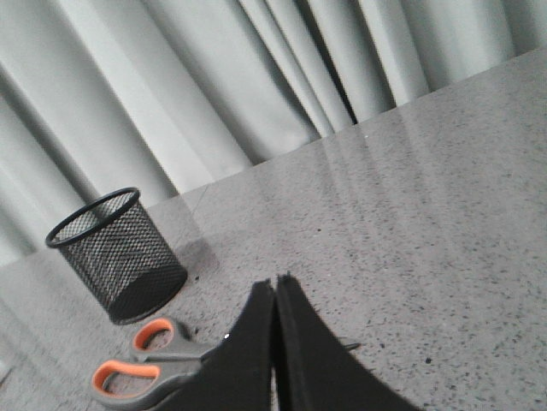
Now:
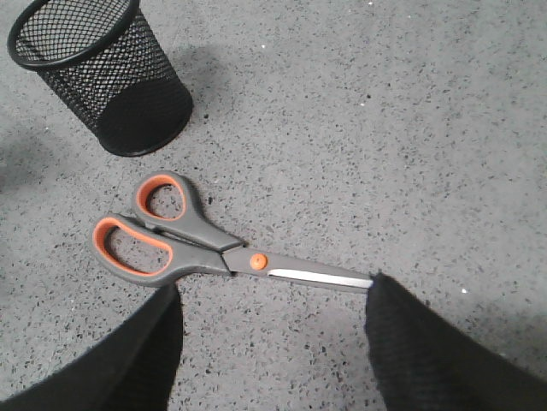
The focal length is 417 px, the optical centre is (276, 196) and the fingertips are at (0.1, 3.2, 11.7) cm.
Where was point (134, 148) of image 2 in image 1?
[137, 313]
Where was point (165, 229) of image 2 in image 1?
[155, 357]
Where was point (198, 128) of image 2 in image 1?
[190, 287]
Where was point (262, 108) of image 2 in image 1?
[240, 260]
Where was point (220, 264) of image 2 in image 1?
[199, 367]
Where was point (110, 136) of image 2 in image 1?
[118, 310]
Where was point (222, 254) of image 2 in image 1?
[202, 360]
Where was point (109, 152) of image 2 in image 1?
[117, 325]
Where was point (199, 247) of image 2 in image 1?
[182, 361]
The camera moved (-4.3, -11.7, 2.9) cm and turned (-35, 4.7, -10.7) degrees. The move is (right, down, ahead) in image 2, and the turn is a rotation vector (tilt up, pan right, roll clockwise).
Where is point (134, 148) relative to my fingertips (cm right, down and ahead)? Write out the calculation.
Same point in image 1: (137, 313)
Lens distortion: small
Without the rotation = (137, 313) rotated by (35, -4.7, 10.7) degrees = (95, 16)
Disparity in y = 16 − 148 = -132 px
Pixels from centre = 16 − 196 = -180 px
Depth = (focal length × move down − pixels from centre × move ahead) ÷ disparity = (417 × (-11.7) − (-180) × 2.9) ÷ (-132) = (-4878.9 − (-522)) ÷ (-132) = -4356.9 ÷ (-132) = 33.0 cm
Right of the camera = (x − centre x) × depth ÷ focal length = (134 − 276) × 33.0 ÷ 417 = -11.2 cm
Down from the camera = (y − centre y) × depth ÷ focal length = (148 − 196) × 33.0 ÷ 417 = -3.8 cm
From the fingertips = (right, down, depth) − fingertips = (-11.2, -3.8, 33.0) − (0.1, 3.2, 11.7) = (-11.3, -7.0, 21.3) cm
Would closing now pinch that exact spot? no
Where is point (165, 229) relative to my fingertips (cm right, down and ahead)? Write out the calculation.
Same point in image 1: (155, 357)
Lens distortion: small
Without the rotation = (155, 357) rotated by (35, -4.7, 10.7) degrees = (116, 66)
Disparity in y = 66 − 229 = -163 px
Pixels from centre = 66 − 196 = -130 px
Depth = (focal length × move down − pixels from centre × move ahead) ÷ disparity = (417 × (-11.7) − (-130) × 2.9) ÷ (-163) = (-4878.9 − (-377)) ÷ (-163) = -4501.9 ÷ (-163) = 27.6 cm
Right of the camera = (x − centre x) × depth ÷ focal length = (165 − 276) × 27.6 ÷ 417 = -7.3 cm
Down from the camera = (y − centre y) × depth ÷ focal length = (229 − 196) × 27.6 ÷ 417 = 2.2 cm
From the fingertips = (right, down, depth) − fingertips = (-7.3, 2.2, 27.6) − (0.1, 3.2, 11.7) = (-7.4, -1.0, 15.9) cm
Would closing now pinch that exact spot? no
